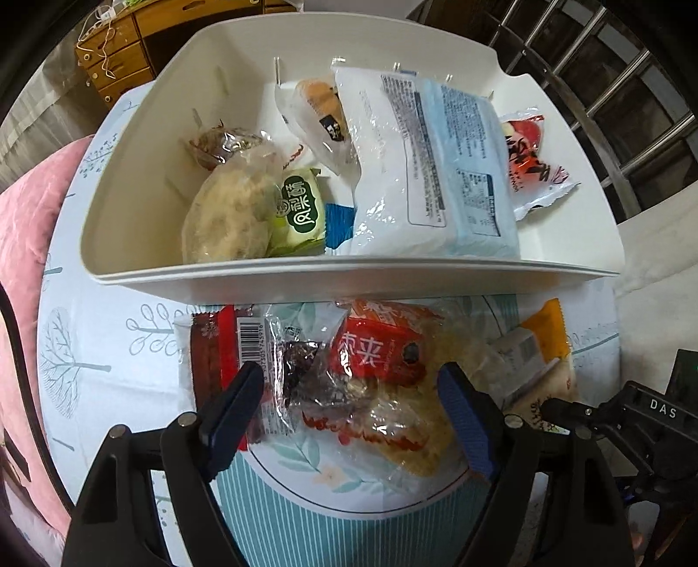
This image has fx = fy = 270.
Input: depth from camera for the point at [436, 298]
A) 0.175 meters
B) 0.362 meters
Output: A
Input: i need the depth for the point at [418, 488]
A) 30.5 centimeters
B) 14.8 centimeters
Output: B
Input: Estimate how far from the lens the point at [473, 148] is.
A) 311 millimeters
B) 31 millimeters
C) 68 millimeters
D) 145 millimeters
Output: D
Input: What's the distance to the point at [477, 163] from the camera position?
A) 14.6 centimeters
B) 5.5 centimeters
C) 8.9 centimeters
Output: A
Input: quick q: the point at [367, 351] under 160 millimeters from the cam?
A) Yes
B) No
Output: A
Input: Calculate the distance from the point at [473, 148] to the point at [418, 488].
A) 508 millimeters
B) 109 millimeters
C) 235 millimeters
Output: C
